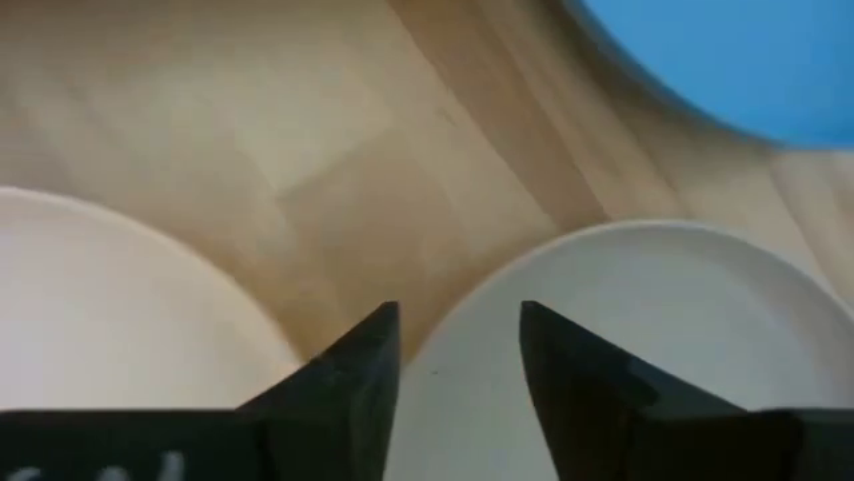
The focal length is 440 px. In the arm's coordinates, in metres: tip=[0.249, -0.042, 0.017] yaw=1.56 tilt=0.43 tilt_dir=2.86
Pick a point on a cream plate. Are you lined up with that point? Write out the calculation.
Cream plate: pixel (120, 307)
Going straight down, the gripper lands at: (448, 306)
Offset right in the picture: about -0.094 m
Offset up in the picture: about 0.001 m
Picture right, in the arm's axes = (cos(yaw), sin(yaw)) = (cos(1.56), sin(1.56)) = (0.011, 1.000)
Picture up, in the arm's axes = (-sin(yaw), cos(yaw)) = (-1.000, 0.011)
Move = offset right * picture right + offset up * picture up = -0.094 * (0.011, 1.000) + 0.001 * (-1.000, 0.011) = (-0.002, -0.094) m
Target = tip + move = (0.249, -0.042) + (-0.002, -0.094) = (0.247, -0.136) m
Distance to move = sqrt((-0.002)^2 + (-0.094)^2) = 0.094 m
Lined up (within 0.02 m)? 0.094 >= 0.02, so no
